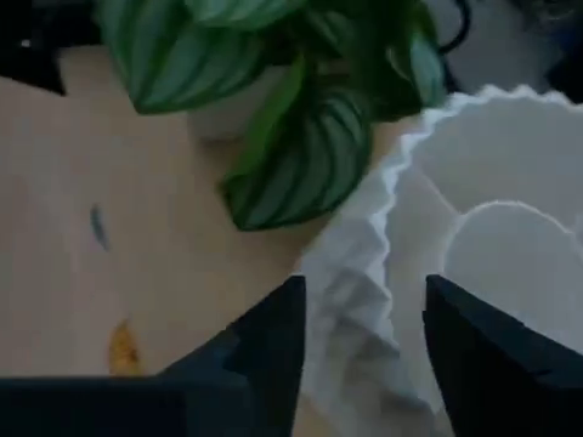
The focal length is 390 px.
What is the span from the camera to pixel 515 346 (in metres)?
0.06

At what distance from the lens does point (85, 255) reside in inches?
12.42

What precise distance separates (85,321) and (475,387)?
299 millimetres

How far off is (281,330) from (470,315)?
3.6cm

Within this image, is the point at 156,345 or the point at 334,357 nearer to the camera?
the point at 334,357

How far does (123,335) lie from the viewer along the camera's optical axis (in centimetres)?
30.1

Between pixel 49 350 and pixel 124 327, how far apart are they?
0.05 meters

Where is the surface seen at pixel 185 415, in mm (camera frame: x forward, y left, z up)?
(37, 10, -18)

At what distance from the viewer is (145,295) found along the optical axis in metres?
0.31

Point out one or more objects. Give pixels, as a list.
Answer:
- ribbed white pot (505, 244)

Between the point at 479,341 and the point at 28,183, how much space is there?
35.7 cm

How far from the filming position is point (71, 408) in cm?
3.8

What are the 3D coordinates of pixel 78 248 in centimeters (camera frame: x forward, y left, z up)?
(31.6, 16.3, -2.3)

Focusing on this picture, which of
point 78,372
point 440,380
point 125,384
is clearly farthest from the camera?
point 78,372

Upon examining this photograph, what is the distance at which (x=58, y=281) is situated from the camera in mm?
306

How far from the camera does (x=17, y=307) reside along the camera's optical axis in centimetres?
29.5

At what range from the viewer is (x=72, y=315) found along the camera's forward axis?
0.983ft

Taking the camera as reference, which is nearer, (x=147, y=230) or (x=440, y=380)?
(x=440, y=380)
